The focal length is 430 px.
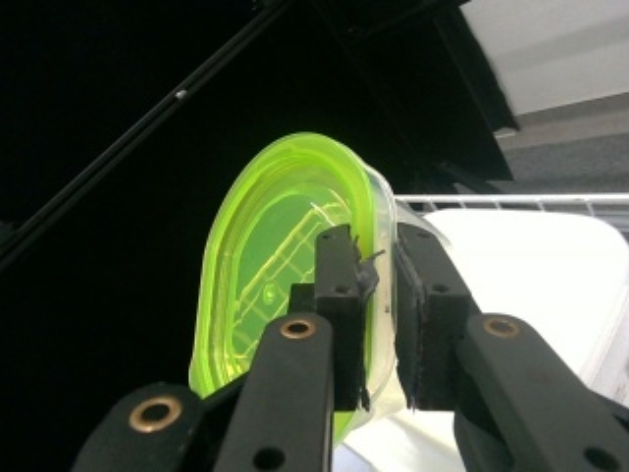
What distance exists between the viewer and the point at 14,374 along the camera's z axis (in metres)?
0.990

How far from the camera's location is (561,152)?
1546 millimetres

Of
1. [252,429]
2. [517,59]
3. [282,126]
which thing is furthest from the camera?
[517,59]

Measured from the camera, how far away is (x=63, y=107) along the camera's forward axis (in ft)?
3.265

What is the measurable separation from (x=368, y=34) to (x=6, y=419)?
1408 millimetres

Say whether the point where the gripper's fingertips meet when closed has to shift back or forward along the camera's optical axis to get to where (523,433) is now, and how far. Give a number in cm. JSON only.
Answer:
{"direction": "back", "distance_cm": 6.2}

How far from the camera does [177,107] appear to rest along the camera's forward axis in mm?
1104

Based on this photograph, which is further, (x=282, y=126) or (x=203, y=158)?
(x=282, y=126)

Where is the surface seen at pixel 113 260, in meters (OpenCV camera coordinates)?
(-0.492, 0.060, 1.070)

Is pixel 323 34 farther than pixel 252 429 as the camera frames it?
Yes

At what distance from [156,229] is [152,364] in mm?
362

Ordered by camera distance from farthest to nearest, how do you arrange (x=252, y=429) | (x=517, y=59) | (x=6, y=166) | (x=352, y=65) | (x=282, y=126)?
(x=517, y=59) → (x=352, y=65) → (x=282, y=126) → (x=6, y=166) → (x=252, y=429)

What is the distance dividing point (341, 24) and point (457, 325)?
4.728ft

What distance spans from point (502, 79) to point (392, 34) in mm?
686

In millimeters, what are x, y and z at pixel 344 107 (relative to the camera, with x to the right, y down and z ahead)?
(102, -424, 1403)

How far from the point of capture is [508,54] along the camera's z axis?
162.7 cm

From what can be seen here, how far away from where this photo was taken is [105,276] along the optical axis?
3.496 ft

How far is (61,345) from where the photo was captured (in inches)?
40.68

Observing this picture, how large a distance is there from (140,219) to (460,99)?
1014 mm

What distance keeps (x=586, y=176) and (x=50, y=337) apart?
64.45 inches

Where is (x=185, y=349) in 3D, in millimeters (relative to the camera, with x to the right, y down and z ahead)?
(-353, 312, 1196)

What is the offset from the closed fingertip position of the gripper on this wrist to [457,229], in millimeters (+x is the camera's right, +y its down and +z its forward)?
(61, -10, 111)

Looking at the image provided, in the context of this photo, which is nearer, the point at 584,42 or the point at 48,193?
the point at 48,193

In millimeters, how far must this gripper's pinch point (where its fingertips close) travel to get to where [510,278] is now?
98

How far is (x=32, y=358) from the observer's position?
1.005m

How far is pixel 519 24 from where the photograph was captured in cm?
151.4

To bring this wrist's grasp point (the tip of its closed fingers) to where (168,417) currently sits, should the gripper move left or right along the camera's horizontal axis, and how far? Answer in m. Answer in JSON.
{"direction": "left", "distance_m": 0.033}
